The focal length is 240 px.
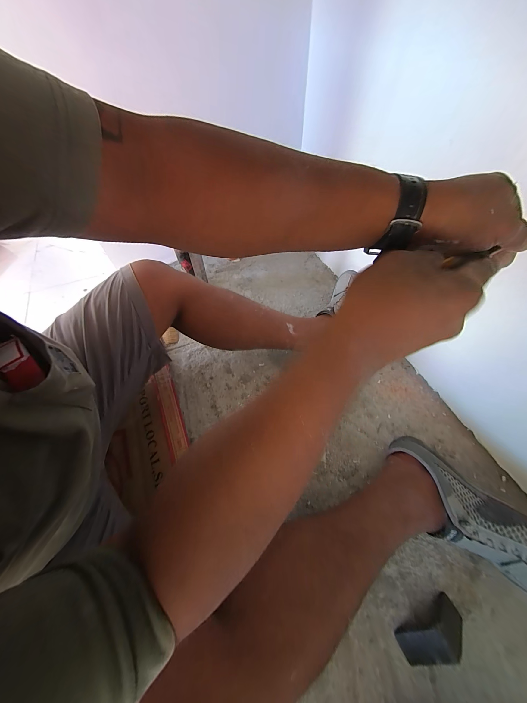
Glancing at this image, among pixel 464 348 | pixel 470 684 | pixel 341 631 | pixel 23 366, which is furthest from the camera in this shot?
pixel 464 348

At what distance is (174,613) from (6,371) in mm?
226

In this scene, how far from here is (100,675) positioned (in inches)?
4.63

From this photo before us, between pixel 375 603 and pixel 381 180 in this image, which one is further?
pixel 375 603

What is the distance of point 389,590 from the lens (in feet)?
1.180

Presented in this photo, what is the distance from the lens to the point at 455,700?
306 millimetres

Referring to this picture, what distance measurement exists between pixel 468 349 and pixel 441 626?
451 mm

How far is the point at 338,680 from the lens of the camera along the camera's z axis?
0.318 metres

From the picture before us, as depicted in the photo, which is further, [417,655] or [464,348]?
[464,348]

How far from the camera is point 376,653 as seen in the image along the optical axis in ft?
1.077

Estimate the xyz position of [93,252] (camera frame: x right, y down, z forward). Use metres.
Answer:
(-0.615, -0.358, 0.855)

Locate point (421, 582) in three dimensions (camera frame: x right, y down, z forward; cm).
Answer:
(24.1, 35.4, 36.1)

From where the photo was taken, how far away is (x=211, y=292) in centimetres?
47.6

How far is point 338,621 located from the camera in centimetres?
27.5

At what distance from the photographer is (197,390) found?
1.804 ft

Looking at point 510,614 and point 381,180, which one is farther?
point 510,614

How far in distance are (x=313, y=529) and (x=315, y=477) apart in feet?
0.408

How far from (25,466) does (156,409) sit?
30.8 cm

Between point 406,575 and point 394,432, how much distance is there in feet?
0.731

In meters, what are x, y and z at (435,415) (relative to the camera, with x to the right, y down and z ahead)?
(0.364, 0.135, 0.499)

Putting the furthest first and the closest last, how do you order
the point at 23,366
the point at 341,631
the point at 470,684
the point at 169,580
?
the point at 470,684, the point at 341,631, the point at 23,366, the point at 169,580

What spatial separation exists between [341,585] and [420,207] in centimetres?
40.3

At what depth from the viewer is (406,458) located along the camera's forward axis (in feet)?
1.348
